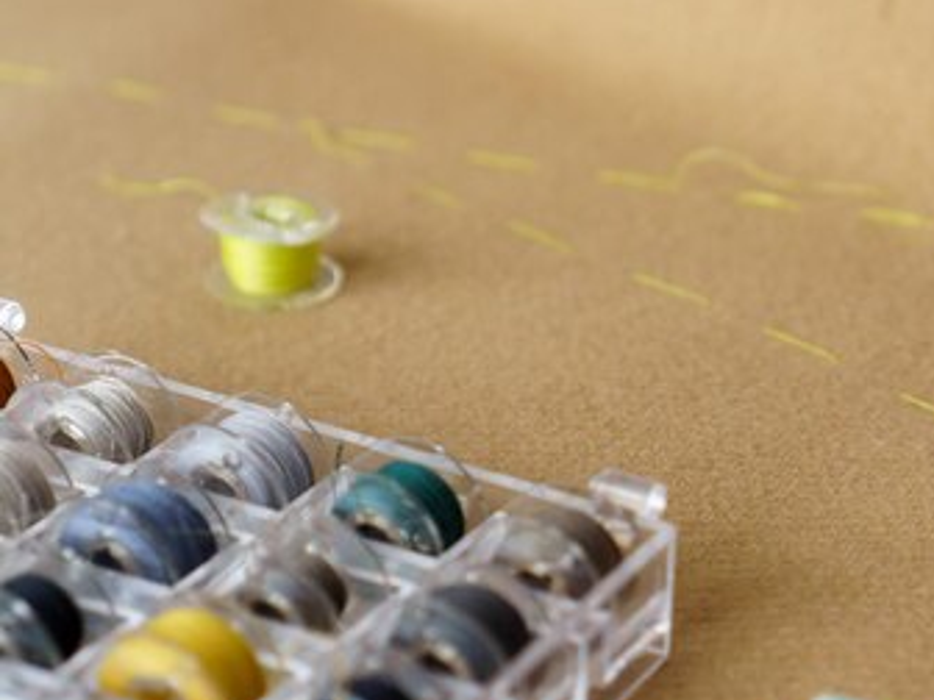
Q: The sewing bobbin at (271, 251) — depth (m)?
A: 0.436 metres
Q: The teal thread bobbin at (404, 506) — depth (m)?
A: 0.363 metres
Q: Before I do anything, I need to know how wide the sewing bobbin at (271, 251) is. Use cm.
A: 2.1 centimetres
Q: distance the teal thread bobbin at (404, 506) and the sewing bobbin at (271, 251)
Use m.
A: 0.086 metres
